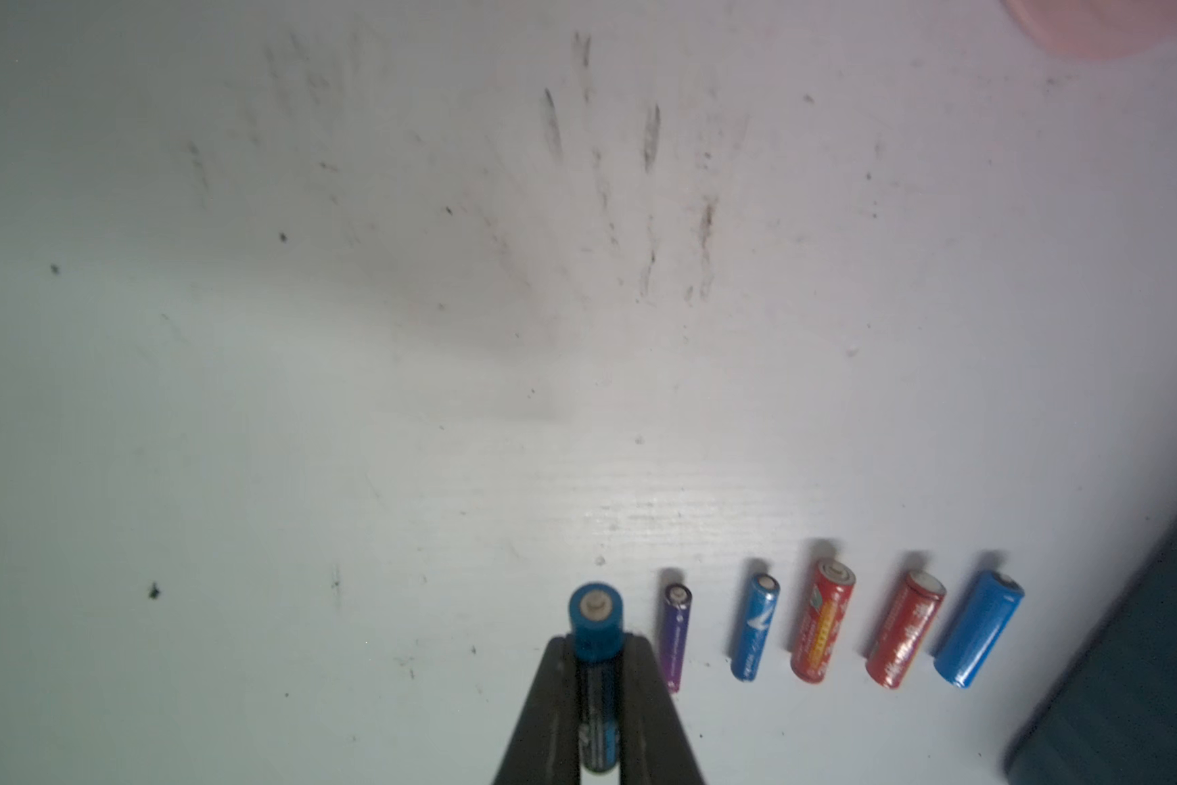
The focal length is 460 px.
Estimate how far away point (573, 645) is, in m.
0.083
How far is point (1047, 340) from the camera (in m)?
0.152
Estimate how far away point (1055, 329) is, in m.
0.151
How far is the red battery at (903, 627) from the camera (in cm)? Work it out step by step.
Actual span ≈ 4.8 cm
Endpoints: (876, 682), (930, 575)
Apparent span = √((930 − 876)² + (682 − 575)²) = 120 px
Distance = focal length × actual span / apparent span = 460 × 4.8 / 120 = 18.4 cm
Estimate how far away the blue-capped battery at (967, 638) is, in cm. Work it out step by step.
Actual span ≈ 5.0 cm
Endpoints: (944, 678), (1006, 575)
Apparent span = √((1006 − 944)² + (678 − 575)²) = 120 px
Distance = focal length × actual span / apparent span = 460 × 5.0 / 120 = 19.2 cm
